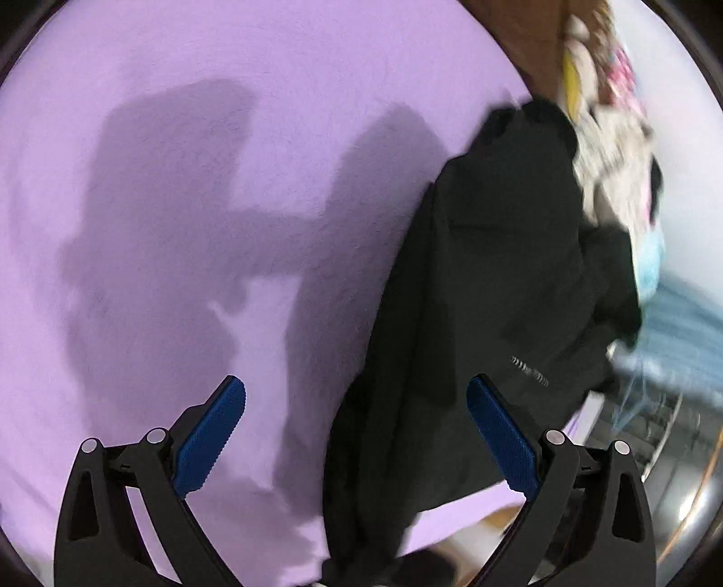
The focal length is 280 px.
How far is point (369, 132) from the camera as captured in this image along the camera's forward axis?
164mm

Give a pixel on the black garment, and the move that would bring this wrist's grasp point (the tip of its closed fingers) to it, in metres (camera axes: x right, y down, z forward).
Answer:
(488, 289), offset (0.097, -0.046, 0.063)

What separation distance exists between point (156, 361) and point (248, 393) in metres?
0.065

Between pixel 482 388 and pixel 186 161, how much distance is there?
0.179 meters

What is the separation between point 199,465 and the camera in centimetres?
6.3

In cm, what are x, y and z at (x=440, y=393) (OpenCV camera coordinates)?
(4.6, 5.0, 14.3)

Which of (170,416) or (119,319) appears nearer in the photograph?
(119,319)

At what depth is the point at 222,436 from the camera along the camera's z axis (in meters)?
0.084

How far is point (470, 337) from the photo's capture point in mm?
193

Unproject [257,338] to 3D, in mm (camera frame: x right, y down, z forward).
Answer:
(-61, 22, 163)

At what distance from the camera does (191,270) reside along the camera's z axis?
133 millimetres

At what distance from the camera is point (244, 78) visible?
114mm

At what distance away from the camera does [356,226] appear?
17.8cm

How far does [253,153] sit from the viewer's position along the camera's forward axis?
0.436 feet

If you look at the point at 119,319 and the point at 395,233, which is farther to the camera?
the point at 395,233

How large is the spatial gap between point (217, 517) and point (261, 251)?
236 mm

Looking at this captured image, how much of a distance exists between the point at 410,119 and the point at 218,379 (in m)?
0.229

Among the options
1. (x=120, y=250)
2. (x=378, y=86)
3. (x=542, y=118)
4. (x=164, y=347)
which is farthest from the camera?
(x=542, y=118)
